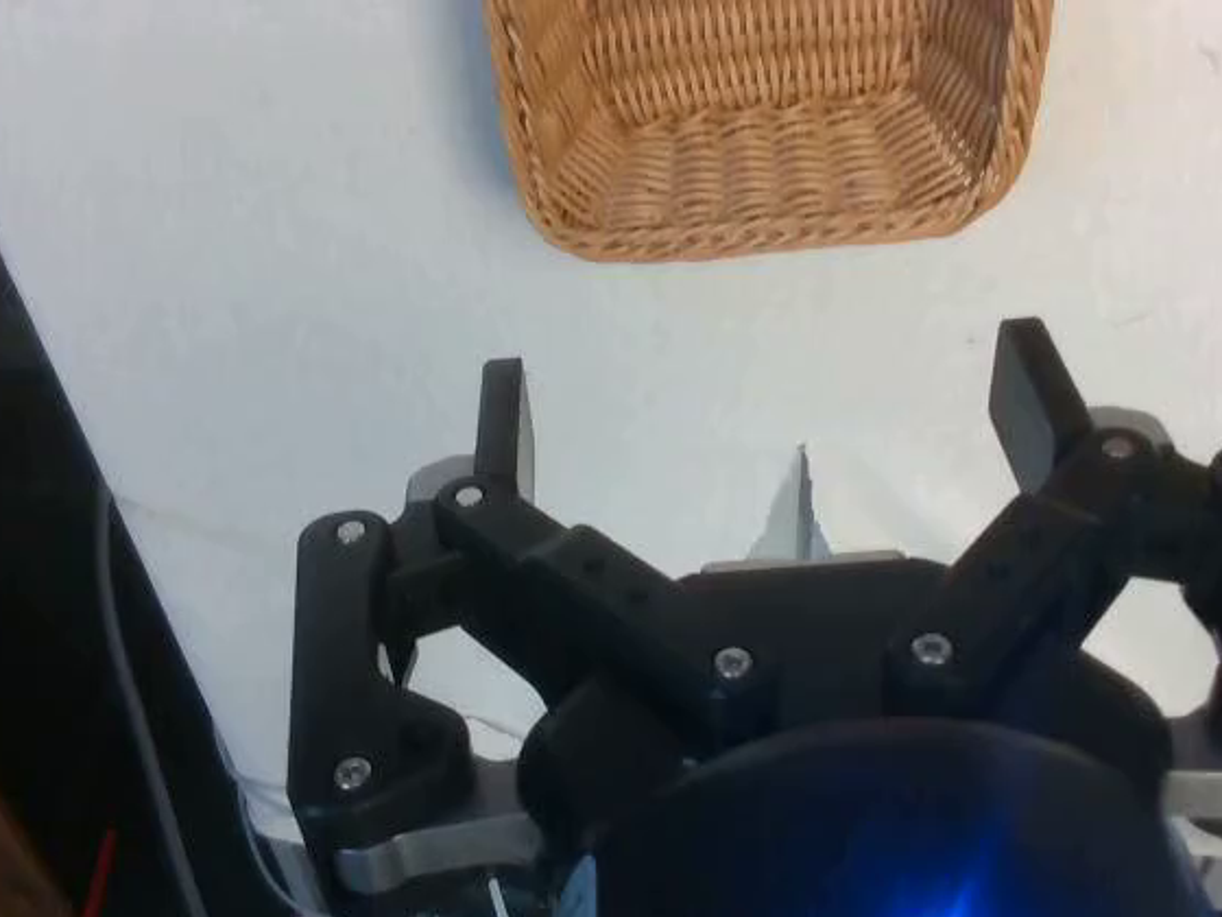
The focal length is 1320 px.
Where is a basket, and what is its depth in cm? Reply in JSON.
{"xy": [679, 129], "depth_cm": 56.2}
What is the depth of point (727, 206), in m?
0.547
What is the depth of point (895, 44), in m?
0.537
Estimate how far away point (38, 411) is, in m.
1.674
